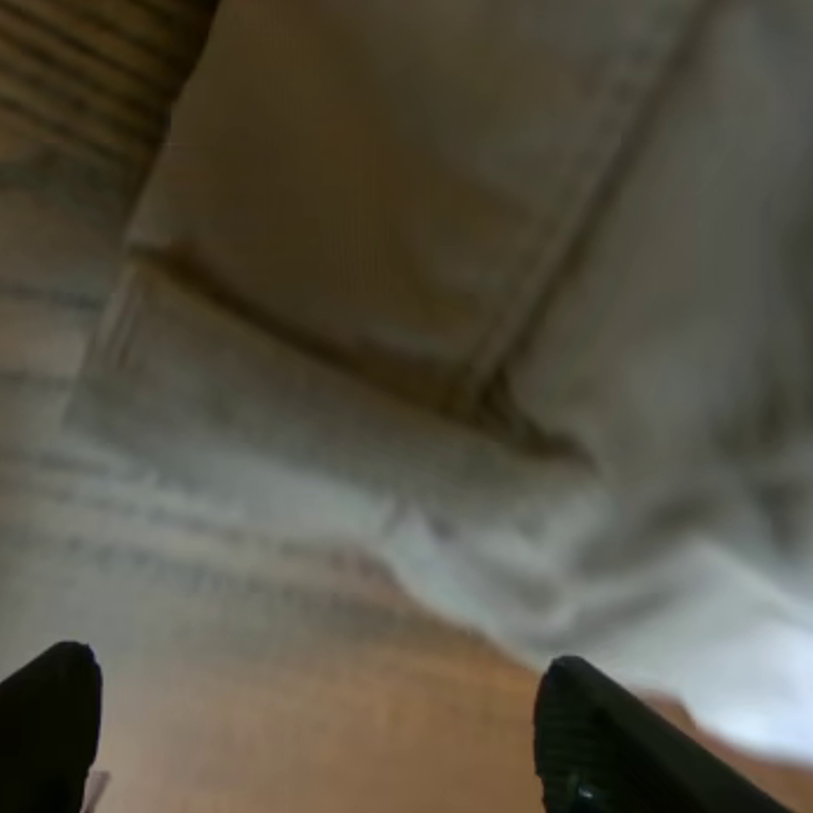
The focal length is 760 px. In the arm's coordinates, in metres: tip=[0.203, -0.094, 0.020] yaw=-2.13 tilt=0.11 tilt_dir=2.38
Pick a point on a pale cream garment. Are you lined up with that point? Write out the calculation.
Pale cream garment: at (589, 312)
Where the gripper would land: (322, 531)
Error right in the image ≈ 0.035 m
Error up in the image ≈ 0.037 m
Image right, in the arm's axes = (cos(yaw), sin(yaw)) = (cos(-2.13), sin(-2.13)) = (-0.531, -0.848)
Image up, in the arm's axes = (-sin(yaw), cos(yaw)) = (0.848, -0.531)
Move = error right · image right + error up · image up = 0.035 · (-0.531, -0.848) + 0.037 · (0.848, -0.531) = (0.013, -0.049) m
Target = tip + move = (0.203, -0.094) + (0.013, -0.049) = (0.216, -0.143) m
Length of the move = √(0.013² + (-0.049)²) = 0.051 m
Lined up (within 0.02 m)? 0.051 ≥ 0.02, so no
